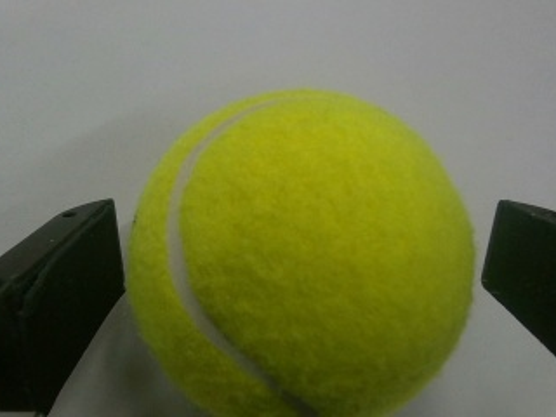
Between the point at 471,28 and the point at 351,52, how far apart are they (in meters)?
0.063

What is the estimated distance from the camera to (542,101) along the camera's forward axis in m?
0.164

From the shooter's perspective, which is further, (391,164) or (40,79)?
(40,79)

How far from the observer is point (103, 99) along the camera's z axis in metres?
0.113

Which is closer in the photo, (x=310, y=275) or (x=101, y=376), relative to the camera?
(x=310, y=275)

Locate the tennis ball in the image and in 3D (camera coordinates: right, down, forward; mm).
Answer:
[299,252], at (3, 6, 49)

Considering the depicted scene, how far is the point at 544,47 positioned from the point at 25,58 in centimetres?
20.9

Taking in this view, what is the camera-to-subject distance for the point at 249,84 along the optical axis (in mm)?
128

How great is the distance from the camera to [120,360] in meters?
0.095

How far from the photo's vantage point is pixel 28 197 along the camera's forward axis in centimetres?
10.0

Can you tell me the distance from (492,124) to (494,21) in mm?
53

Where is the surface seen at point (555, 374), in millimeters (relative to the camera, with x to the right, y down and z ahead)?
(92, 55, 128)

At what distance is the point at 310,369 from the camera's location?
5.0 centimetres

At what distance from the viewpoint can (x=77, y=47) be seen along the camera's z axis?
116 mm

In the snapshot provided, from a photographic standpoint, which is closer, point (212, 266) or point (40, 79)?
point (212, 266)

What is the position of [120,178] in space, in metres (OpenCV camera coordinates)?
(-0.046, -0.009, 0.108)

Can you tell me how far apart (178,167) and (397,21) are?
0.441 ft

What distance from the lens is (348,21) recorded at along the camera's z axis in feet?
0.486
